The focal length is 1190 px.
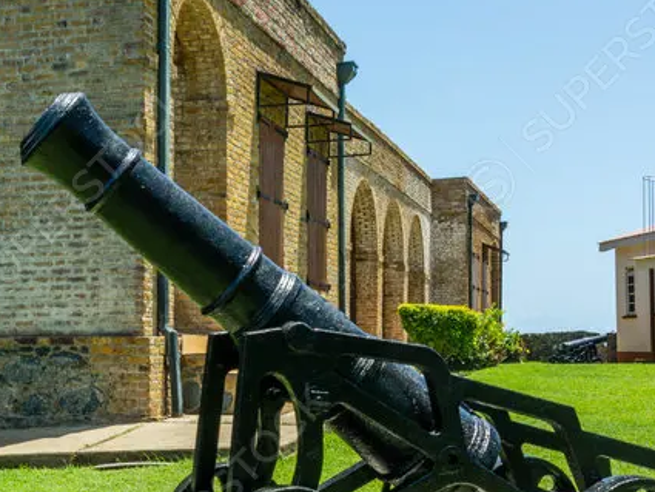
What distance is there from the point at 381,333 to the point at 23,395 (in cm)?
1396

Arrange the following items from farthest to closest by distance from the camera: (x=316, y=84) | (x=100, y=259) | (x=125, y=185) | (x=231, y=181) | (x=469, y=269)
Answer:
(x=469, y=269), (x=316, y=84), (x=231, y=181), (x=100, y=259), (x=125, y=185)

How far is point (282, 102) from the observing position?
14220mm

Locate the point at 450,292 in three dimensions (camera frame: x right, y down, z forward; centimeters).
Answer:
(314, 120, 3140)

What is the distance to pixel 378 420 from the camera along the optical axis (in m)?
3.65

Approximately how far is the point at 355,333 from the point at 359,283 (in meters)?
18.3

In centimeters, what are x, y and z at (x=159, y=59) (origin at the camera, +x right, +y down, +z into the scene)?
(-146, -162, 1030)

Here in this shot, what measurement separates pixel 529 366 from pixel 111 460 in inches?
540

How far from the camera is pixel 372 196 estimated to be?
21986 mm

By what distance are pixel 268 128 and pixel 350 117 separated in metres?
5.29

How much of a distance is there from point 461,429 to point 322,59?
1366 cm

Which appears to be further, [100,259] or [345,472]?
[100,259]

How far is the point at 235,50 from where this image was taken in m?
13.0

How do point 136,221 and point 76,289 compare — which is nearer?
point 136,221

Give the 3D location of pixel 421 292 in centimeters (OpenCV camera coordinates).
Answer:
(216, 108, 2822)

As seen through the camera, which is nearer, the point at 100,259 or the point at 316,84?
the point at 100,259

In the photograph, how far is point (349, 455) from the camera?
7.74 m

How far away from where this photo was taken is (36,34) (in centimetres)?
1015

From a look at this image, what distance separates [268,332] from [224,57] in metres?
9.27

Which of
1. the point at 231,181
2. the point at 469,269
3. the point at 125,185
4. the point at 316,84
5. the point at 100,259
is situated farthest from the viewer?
the point at 469,269

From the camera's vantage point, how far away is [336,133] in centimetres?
1688

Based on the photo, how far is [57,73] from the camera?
10.1 m

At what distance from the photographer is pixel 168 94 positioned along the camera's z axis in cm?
1043
